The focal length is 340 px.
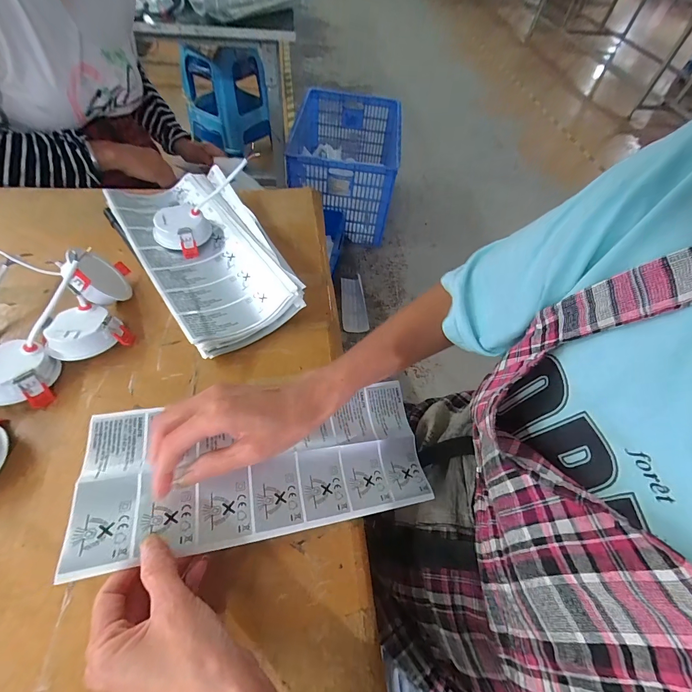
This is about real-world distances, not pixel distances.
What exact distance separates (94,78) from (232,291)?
1.915 feet

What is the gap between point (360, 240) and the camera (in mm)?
1753

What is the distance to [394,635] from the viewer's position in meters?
0.351

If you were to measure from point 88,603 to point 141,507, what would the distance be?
84 mm

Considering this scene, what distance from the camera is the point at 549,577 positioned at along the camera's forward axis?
7.67 inches

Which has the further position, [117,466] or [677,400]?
[117,466]

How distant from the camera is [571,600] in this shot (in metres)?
0.183

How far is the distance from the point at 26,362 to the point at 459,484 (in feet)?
1.485

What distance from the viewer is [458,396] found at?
0.496 m

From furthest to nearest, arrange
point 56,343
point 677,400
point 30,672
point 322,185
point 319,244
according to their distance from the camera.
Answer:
point 322,185, point 319,244, point 56,343, point 30,672, point 677,400

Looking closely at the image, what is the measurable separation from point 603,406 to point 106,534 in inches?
13.41

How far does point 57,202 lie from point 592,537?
0.730 metres

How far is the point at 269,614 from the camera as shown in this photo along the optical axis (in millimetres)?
262

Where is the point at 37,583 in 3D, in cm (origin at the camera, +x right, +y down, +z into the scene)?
(-23.7, 18.3, 26.2)

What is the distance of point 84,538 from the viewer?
24.1 centimetres

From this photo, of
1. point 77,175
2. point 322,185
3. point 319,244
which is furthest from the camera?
point 322,185

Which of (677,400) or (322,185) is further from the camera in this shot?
(322,185)

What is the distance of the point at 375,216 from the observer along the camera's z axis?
165.7cm

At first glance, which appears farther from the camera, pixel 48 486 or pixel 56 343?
pixel 56 343

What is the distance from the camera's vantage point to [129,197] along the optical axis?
0.493 metres

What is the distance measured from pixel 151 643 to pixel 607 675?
23.6cm

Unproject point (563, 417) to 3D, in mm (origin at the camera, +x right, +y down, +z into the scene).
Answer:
(136, 45, 214)

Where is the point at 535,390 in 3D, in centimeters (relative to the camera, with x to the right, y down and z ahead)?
(12.9, 3.0, 23.1)
